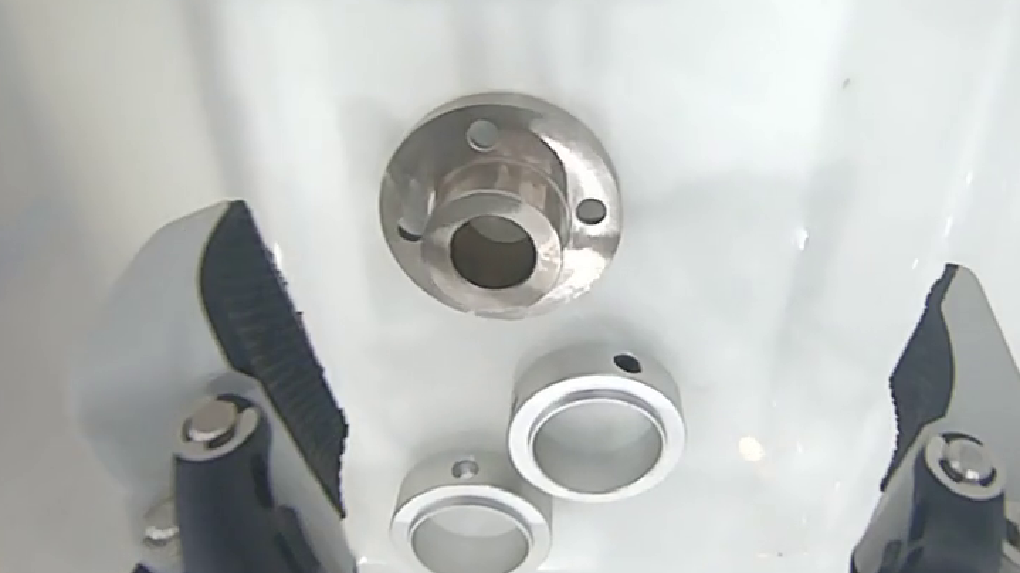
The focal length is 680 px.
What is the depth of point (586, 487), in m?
0.196
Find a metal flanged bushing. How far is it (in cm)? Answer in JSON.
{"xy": [500, 217], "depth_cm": 14.7}
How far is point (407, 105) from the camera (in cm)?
15.4
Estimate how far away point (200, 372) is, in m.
0.081
